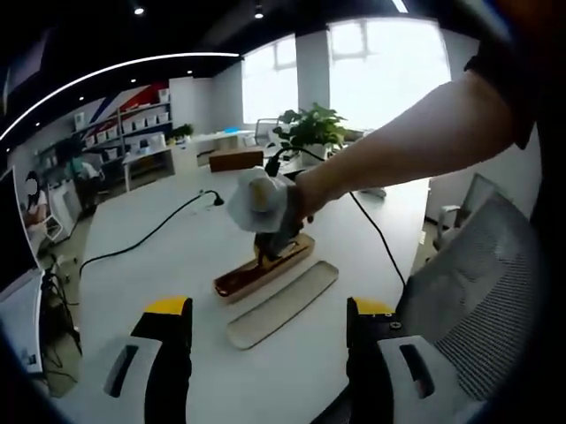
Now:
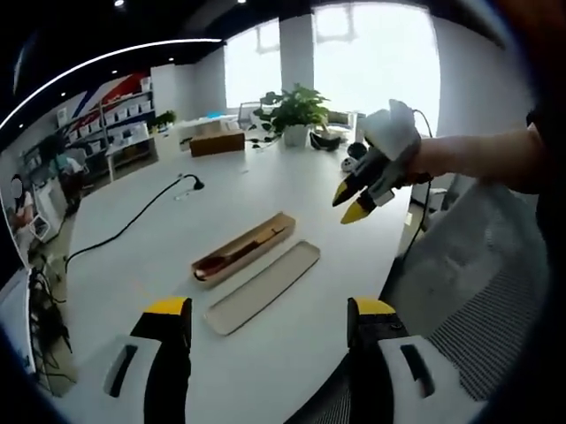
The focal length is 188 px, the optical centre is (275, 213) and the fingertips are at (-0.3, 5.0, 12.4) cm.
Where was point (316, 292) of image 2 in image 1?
[333, 310]
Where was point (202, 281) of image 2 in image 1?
[222, 296]
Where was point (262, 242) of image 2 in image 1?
[281, 261]
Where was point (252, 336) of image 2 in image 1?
[270, 351]
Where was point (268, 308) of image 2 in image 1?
[287, 325]
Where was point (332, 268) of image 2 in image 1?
[348, 287]
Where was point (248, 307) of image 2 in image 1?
[268, 323]
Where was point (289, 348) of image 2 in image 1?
[305, 363]
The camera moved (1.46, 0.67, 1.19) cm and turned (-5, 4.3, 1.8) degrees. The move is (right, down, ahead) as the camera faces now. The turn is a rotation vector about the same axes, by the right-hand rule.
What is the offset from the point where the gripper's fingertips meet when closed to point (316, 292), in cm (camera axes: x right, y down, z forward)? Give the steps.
Same point in image 1: (333, 310)
Lens distortion: too large to triangulate
Depth by eye ≈ 28.4 cm
Right of the camera ≈ 6.7 cm
Down from the camera ≈ 13.0 cm
From the fingertips = (right, down, depth) - fingertips = (6.7, 13.0, 28.4) - (-0.3, 5.0, 12.4) = (7.0, 8.0, 16.0) cm
Between the fingers? no
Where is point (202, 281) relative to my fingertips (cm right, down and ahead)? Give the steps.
Same point in image 1: (222, 296)
Lens distortion: small
With the camera's turn undone = (222, 296) rotated by (5, -4.3, -1.8) degrees = (211, 281)
Disparity in x = 211 - 202 = 9 px, too small to triangulate
Depth by eye ≈ 27.8 cm
Right of the camera ≈ -12.0 cm
Down from the camera ≈ 11.1 cm
From the fingertips = (right, down, depth) - fingertips = (-12.0, 11.1, 27.8) - (-0.3, 5.0, 12.4) = (-11.7, 6.1, 15.4) cm
Between the fingers? no
